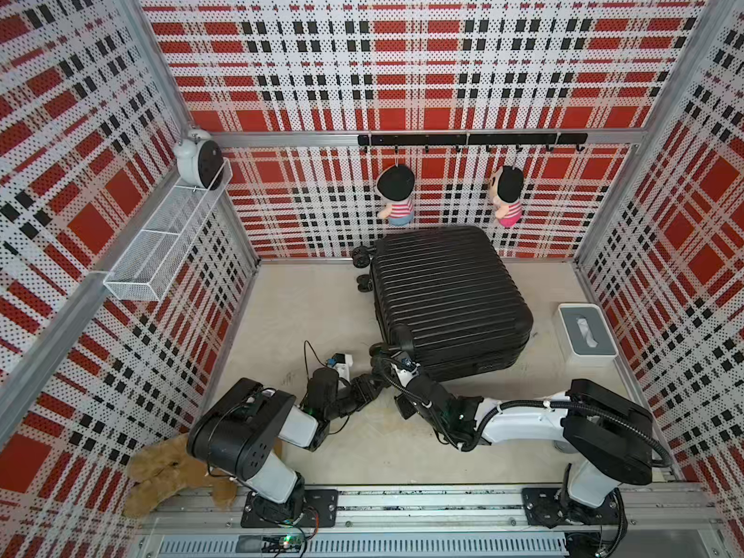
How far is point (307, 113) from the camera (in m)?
0.882
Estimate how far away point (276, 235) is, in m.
1.206
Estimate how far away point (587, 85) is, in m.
0.835
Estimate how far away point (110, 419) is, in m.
0.668
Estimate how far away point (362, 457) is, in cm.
82.5
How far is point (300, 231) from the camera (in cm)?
119.3
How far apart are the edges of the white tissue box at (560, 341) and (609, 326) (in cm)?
16.0
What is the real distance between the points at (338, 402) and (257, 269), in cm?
67.6
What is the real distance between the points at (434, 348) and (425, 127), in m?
0.578
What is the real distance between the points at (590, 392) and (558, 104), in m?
0.737
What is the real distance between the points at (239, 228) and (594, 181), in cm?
113.0
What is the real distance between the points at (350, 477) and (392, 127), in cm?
88.0
